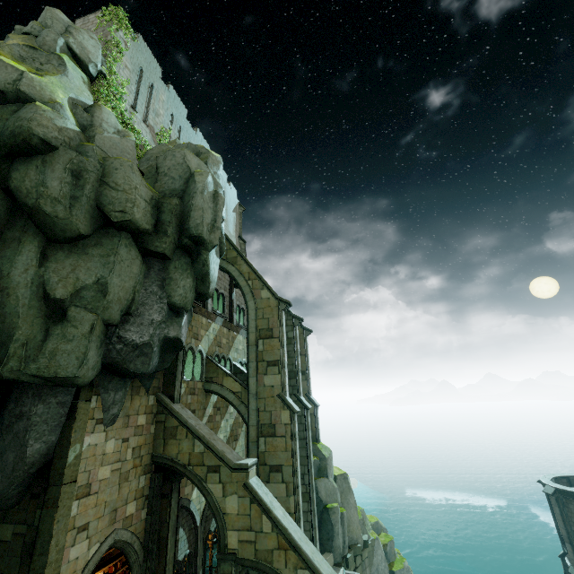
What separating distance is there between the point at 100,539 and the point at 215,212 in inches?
512

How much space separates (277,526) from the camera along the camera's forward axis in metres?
10.5

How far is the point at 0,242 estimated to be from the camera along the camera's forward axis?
9.21 meters

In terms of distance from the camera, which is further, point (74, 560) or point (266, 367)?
point (266, 367)

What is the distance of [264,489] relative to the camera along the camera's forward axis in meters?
11.6

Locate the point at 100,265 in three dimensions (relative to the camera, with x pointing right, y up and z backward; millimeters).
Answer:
(-6582, 773, -10102)

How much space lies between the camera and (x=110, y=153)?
11.8 m

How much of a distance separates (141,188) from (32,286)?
16.1 feet

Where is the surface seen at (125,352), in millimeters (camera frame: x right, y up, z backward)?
(-5918, -2410, -10492)

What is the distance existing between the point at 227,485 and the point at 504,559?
80627 mm

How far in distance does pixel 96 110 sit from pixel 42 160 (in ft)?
14.4

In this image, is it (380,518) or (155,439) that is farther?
(380,518)

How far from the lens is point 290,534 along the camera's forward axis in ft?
33.9

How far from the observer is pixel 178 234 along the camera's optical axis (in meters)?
12.5

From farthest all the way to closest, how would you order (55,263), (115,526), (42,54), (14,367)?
(42,54)
(115,526)
(55,263)
(14,367)

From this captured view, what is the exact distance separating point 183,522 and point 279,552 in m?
6.44

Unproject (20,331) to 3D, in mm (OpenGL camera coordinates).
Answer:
(-8011, -1333, -8617)

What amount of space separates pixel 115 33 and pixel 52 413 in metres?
19.3

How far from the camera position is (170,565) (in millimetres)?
11422

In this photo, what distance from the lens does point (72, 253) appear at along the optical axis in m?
9.92

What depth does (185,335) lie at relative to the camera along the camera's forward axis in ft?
42.3

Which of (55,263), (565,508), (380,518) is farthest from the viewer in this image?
(380,518)
